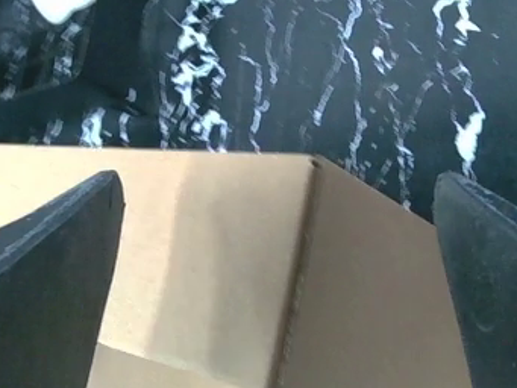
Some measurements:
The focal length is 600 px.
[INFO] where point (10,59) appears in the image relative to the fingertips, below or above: above
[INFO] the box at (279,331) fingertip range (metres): 0.034
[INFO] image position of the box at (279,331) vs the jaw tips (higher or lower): lower
